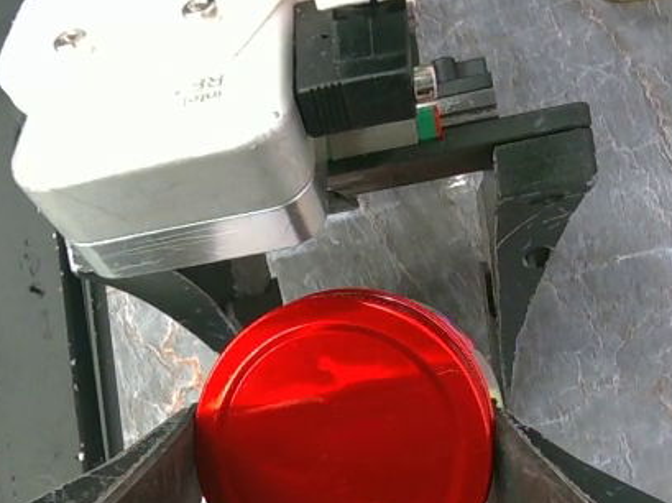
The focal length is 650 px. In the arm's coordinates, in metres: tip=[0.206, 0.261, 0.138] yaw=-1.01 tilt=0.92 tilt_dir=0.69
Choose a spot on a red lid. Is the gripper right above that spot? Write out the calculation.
Red lid: at (344, 413)
Going straight down, the gripper lands at: (345, 429)
Error right in the picture ≈ 0.004 m
Error up in the picture ≈ 0.006 m
Picture right, in the arm's axes = (cos(yaw), sin(yaw)) = (cos(-1.01), sin(-1.01)) = (0.532, -0.847)
Picture up, in the arm's axes = (-sin(yaw), cos(yaw)) = (0.847, 0.532)
Move = error right × picture right + error up × picture up = 0.004 × (0.532, -0.847) + 0.006 × (0.847, 0.532) = (0.007, 0.000) m
Goal = tip + move = (0.206, 0.261) + (0.007, 0.000) = (0.213, 0.261) m
Distance to move = √(0.007² + 0.000²) = 0.007 m
Lined up (within 0.02 m)? 0.007 < 0.02, so yes
